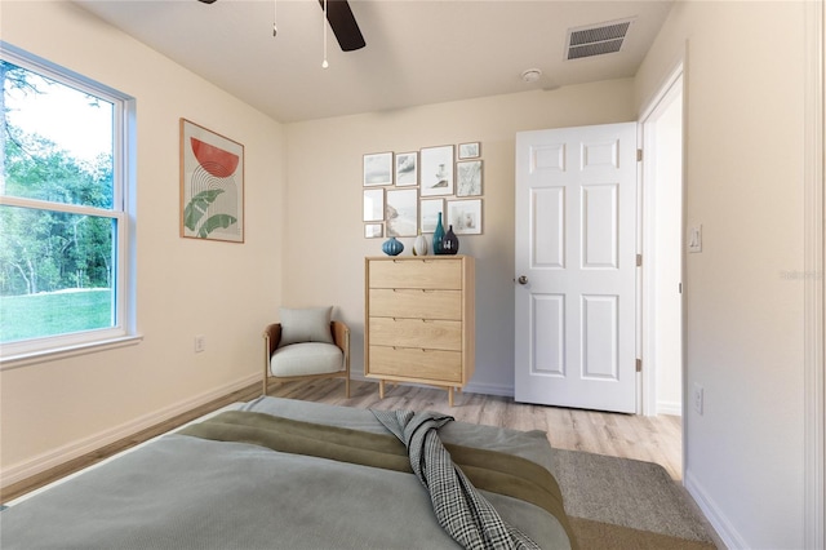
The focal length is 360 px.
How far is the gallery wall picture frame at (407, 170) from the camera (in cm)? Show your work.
Edge pixels: (406, 152), (406, 186)
Actual span ~ 31.2 cm
Apparent span = 186 - 152 = 34 px
Distance = focal length * actual span / apparent span = 360 * 31.2 / 34 = 330.4 cm
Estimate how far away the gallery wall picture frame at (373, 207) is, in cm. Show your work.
Edge pixels: (373, 188), (373, 222)
Actual span ~ 31.9 cm
Apparent span = 222 - 188 = 34 px
Distance = focal length * actual span / apparent span = 360 * 31.9 / 34 = 337.8 cm
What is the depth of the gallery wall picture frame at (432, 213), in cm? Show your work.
Edge pixels: (430, 198), (430, 233)
Actual span ~ 31.4 cm
Apparent span = 233 - 198 = 35 px
Distance = focal length * actual span / apparent span = 360 * 31.4 / 35 = 323.0 cm
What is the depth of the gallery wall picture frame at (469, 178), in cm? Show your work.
Edge pixels: (469, 160), (469, 197)
Actual span ~ 31.7 cm
Apparent span = 197 - 160 = 37 px
Distance = focal length * actual span / apparent span = 360 * 31.7 / 37 = 308.4 cm
